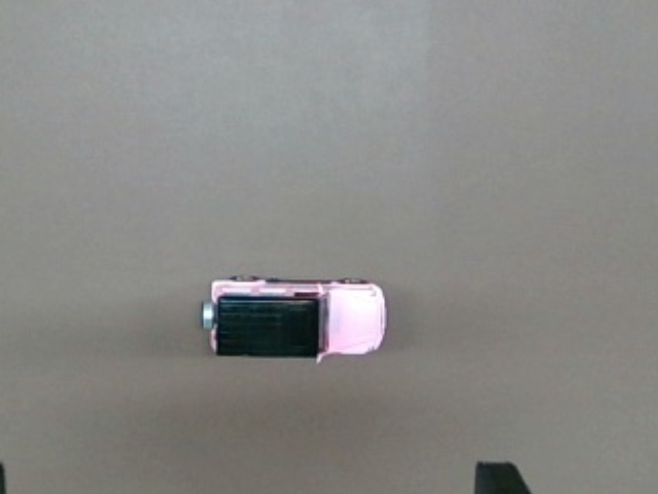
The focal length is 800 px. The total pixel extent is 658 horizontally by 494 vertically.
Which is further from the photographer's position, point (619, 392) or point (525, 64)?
point (619, 392)

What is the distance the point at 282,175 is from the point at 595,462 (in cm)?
32.4

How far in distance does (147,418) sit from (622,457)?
36.3 centimetres

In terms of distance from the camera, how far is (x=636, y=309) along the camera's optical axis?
621 mm

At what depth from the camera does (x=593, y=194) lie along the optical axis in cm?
60.7

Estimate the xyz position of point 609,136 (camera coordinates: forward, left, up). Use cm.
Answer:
(60.2, -21.0, 8.3)

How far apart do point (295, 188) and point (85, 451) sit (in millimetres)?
252

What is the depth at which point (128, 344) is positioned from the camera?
595mm

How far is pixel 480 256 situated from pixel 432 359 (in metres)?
0.085

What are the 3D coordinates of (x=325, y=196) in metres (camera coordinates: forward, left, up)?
(0.592, 0.003, 0.038)

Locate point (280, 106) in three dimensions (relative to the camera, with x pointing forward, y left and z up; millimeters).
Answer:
(581, 36, 104)

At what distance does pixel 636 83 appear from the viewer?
1.963ft

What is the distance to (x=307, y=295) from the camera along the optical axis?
555mm

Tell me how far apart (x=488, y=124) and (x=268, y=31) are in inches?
6.97

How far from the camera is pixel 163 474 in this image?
2.000 ft

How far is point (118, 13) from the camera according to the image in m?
0.562

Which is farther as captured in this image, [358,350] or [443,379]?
[443,379]

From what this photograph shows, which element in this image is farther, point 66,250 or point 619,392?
point 619,392

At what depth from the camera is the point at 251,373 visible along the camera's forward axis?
0.605 meters

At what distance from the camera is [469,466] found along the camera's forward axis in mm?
627

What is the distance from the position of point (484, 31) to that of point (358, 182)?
0.145 metres
